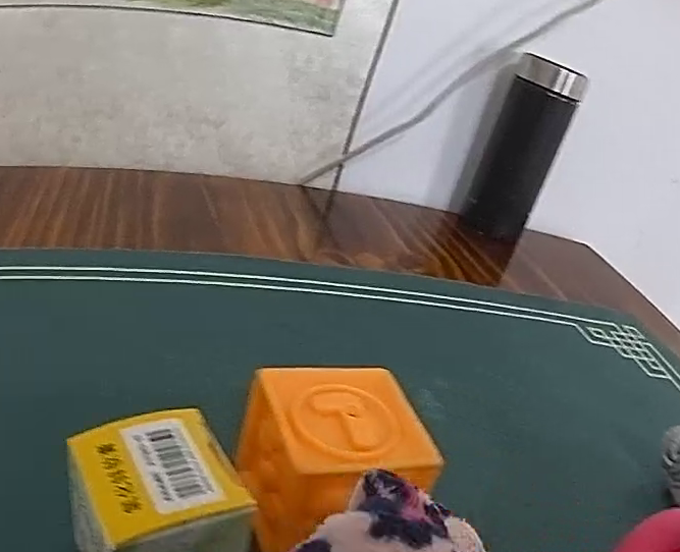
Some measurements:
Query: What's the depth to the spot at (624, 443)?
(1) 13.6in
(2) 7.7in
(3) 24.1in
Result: 1
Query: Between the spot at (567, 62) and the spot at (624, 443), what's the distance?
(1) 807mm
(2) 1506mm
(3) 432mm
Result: 3
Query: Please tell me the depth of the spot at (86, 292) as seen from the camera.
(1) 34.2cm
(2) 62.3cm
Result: 1
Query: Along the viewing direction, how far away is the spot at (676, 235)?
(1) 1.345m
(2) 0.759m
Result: 2
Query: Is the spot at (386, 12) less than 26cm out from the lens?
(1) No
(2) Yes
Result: 1
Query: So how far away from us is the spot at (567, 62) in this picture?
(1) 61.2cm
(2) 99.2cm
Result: 1
